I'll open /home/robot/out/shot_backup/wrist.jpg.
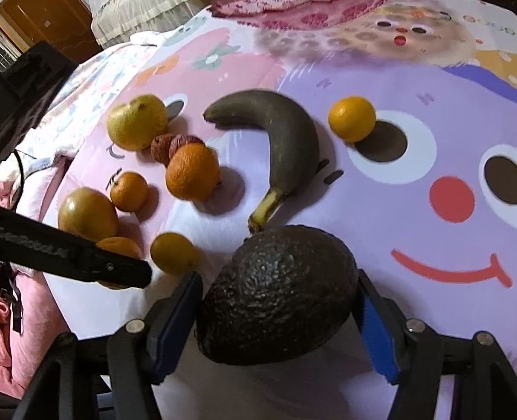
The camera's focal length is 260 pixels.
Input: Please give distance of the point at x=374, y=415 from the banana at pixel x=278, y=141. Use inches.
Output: 7.0 inches.
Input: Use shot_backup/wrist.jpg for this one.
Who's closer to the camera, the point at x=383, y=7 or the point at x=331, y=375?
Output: The point at x=331, y=375.
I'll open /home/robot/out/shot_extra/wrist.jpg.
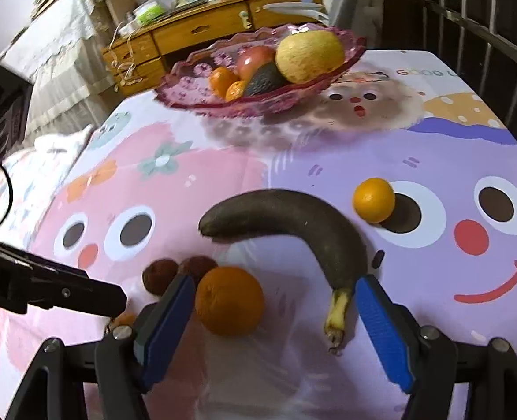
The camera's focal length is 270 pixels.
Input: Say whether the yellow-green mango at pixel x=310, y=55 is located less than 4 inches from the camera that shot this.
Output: No.
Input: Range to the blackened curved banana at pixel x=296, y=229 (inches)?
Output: 7.1 inches.
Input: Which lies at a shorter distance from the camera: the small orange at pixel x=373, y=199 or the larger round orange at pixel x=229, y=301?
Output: The larger round orange.
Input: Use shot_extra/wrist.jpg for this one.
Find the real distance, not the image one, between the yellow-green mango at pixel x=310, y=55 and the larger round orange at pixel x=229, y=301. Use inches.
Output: 8.8 inches.
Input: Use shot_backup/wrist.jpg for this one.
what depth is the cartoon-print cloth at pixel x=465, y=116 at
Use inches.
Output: 5.7 inches.
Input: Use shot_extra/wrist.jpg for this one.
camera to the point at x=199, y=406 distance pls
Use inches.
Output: 5.5 inches.
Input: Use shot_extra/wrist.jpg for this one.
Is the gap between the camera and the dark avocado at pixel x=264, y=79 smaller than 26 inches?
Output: Yes.
